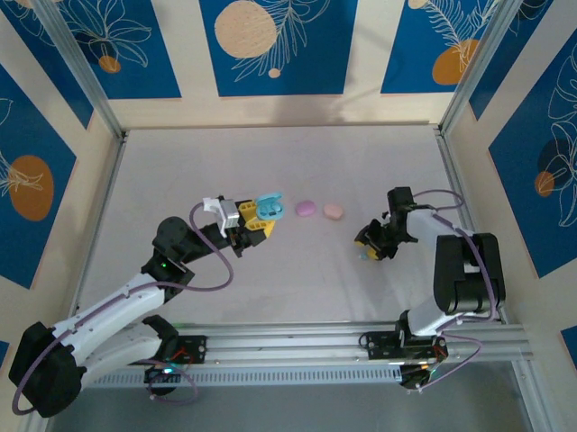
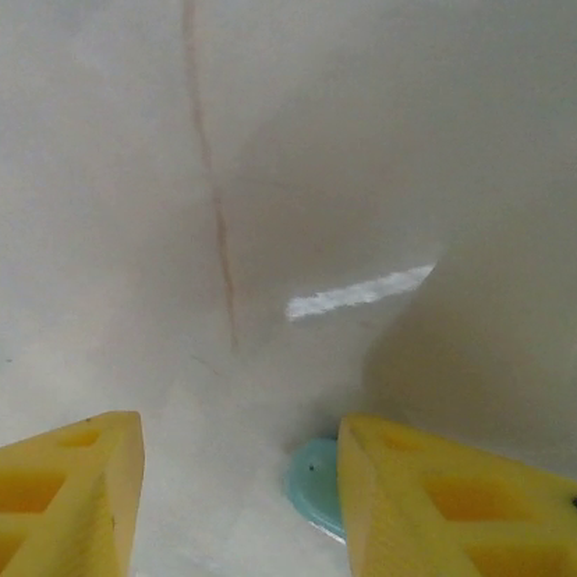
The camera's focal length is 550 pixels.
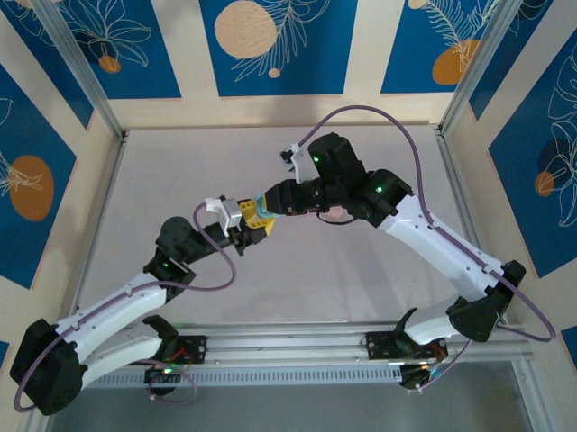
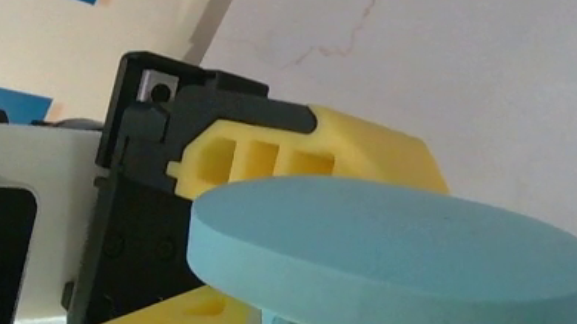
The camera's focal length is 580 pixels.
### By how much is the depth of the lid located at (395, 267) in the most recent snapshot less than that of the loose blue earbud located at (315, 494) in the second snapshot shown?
3 cm

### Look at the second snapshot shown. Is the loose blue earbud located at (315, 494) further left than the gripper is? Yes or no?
no

